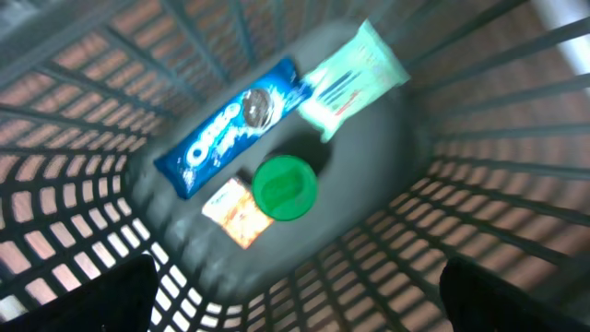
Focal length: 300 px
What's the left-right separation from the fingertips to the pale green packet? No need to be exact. 8 centimeters to the right
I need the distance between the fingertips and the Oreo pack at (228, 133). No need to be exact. ~28 centimeters
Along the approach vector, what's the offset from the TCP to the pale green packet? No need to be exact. ~31 centimeters
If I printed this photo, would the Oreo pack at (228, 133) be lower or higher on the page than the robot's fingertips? higher
